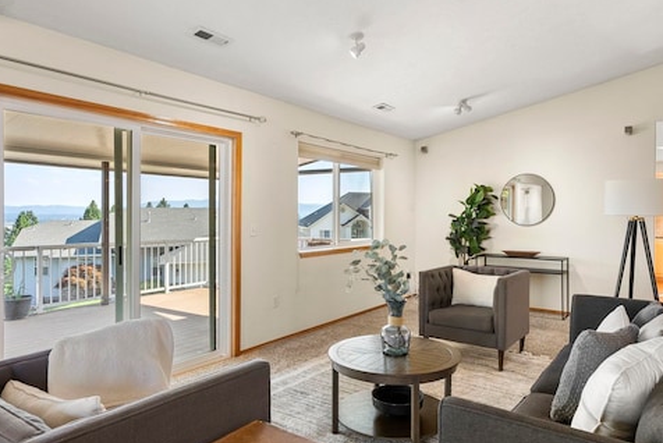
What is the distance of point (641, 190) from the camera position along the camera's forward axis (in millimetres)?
3859

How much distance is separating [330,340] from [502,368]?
5.44 ft

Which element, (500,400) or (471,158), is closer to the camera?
(500,400)

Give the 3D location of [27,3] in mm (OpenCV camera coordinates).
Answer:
(-1611, -1161, 2548)

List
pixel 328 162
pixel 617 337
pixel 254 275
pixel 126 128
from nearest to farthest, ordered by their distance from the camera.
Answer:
pixel 617 337, pixel 126 128, pixel 254 275, pixel 328 162

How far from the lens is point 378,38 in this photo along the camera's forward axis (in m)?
3.36

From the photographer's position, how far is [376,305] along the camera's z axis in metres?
6.03

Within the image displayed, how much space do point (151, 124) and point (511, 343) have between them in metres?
3.21

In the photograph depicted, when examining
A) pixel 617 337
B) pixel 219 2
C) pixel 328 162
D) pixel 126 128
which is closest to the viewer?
pixel 617 337

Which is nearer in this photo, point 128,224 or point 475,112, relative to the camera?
point 128,224

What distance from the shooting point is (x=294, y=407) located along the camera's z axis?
9.69 ft

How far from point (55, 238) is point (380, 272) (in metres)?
2.10

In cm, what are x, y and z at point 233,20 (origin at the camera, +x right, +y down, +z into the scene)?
(-61, -126, 290)

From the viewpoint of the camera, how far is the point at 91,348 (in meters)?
1.84

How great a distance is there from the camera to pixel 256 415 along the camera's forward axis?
5.34 ft

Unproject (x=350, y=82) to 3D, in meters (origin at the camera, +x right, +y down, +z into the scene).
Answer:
(0.18, -1.26, 4.15)

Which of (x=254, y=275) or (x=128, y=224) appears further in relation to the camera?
(x=254, y=275)

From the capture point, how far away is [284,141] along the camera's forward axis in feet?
14.8

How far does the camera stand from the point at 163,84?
345 centimetres

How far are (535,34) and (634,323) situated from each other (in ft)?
7.77

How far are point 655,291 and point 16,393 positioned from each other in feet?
17.0

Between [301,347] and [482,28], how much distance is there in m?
3.08

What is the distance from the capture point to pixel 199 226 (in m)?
3.92
